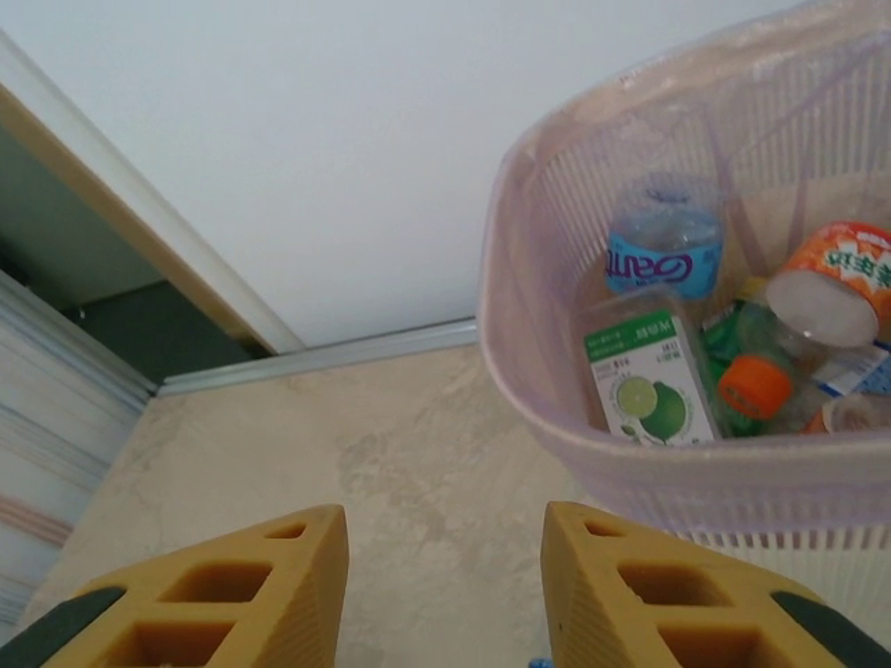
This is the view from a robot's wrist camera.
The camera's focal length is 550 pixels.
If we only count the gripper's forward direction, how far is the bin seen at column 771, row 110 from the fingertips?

0.261 m

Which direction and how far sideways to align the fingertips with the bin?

0.181 m right

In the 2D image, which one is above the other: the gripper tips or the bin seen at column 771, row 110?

the bin seen at column 771, row 110

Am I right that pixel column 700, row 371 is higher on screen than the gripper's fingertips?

yes

